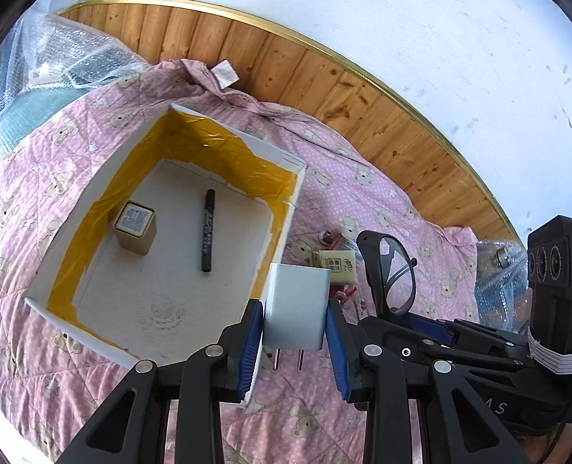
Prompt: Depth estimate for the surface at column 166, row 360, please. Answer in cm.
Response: 23.5

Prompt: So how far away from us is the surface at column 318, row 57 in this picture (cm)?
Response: 40.0

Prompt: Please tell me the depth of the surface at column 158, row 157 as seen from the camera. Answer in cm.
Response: 34.0

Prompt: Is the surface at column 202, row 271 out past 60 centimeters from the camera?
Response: No

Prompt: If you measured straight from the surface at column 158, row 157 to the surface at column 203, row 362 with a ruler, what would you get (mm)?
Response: 368

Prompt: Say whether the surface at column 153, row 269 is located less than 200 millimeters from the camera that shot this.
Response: No

